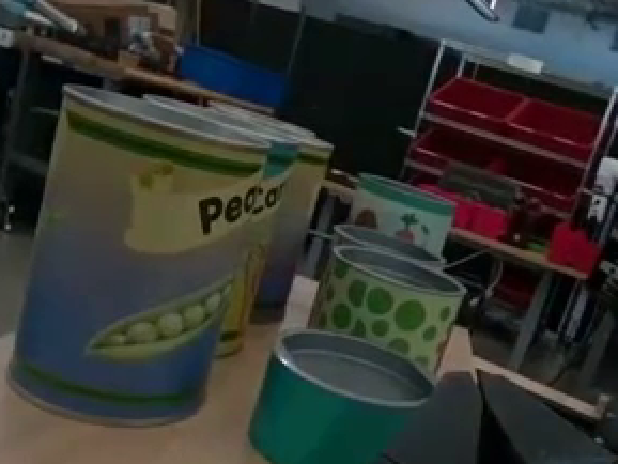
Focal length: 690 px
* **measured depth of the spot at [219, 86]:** 4226 millimetres
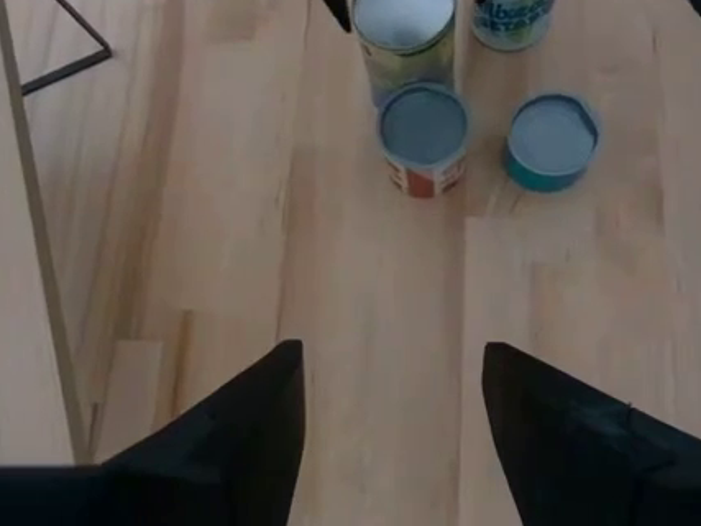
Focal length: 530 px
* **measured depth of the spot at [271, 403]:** 76 millimetres
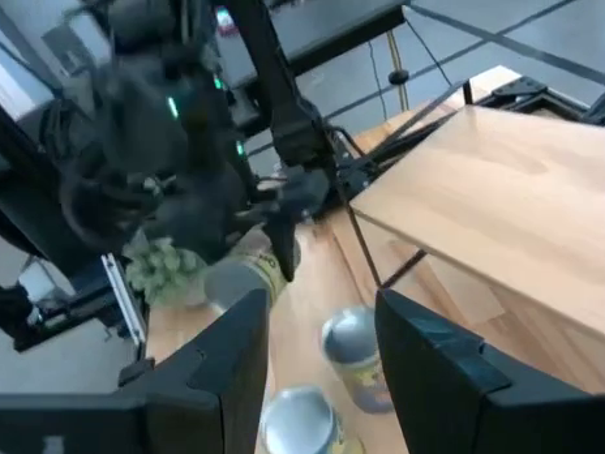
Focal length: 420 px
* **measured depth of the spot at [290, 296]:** 606 millimetres
